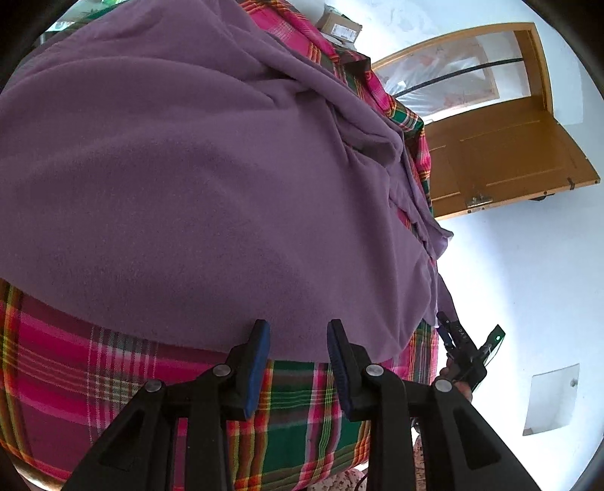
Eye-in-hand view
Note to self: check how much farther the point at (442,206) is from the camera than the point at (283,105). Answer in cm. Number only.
113.1

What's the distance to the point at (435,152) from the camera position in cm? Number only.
150.1

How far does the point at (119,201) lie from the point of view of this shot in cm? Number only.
7.7

